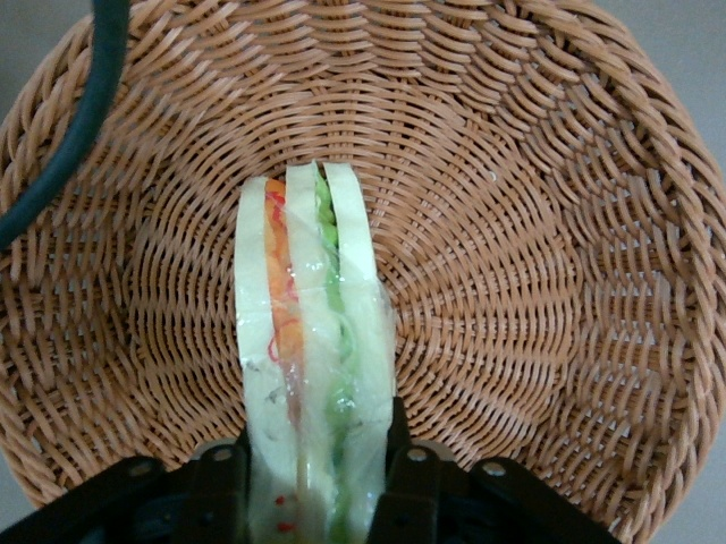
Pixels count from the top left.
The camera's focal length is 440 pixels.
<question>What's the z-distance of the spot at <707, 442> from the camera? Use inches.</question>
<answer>6.5 inches</answer>
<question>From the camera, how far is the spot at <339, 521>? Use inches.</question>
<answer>4.7 inches</answer>
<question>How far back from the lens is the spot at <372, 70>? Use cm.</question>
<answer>18.9 centimeters</answer>
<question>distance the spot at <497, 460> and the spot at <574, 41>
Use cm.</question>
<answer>13.6 centimeters</answer>
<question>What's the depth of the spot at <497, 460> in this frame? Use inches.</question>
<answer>4.3 inches</answer>
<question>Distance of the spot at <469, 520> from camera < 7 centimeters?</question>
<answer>no</answer>
